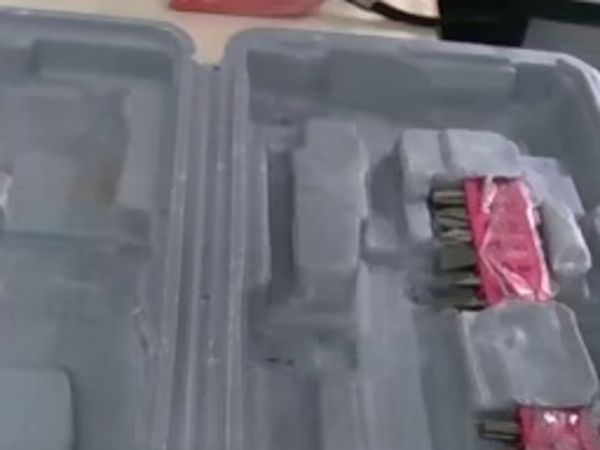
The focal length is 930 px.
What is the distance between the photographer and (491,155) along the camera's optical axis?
0.892 feet

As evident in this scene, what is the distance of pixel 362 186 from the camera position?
0.851 ft

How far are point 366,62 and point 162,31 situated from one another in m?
0.063

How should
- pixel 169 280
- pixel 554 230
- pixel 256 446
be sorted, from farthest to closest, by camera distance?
pixel 554 230
pixel 169 280
pixel 256 446

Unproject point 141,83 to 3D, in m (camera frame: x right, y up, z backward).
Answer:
(-0.048, 0.043, -0.287)

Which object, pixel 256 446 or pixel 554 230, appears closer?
pixel 256 446

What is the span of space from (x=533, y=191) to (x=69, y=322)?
132 mm

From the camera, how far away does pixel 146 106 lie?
0.887 ft

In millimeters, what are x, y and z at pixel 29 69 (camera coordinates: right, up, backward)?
(-83, 47, -285)

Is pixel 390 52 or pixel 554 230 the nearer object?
pixel 554 230

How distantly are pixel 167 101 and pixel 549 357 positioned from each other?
0.129 m

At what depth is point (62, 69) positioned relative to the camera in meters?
0.286

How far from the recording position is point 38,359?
0.209 meters

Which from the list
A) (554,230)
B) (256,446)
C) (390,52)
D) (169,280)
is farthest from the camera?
(390,52)

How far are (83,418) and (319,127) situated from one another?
11.6cm

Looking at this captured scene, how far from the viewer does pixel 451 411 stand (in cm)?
21.6

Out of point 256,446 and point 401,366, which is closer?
point 256,446

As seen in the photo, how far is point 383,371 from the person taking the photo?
0.222 meters

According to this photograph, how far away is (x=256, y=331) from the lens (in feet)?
0.721

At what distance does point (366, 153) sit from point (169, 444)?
12.3 centimetres

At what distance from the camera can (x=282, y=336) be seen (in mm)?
221

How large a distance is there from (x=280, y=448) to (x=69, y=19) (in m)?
0.156

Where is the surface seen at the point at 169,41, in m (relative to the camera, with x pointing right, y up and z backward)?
(-0.040, 0.055, -0.288)
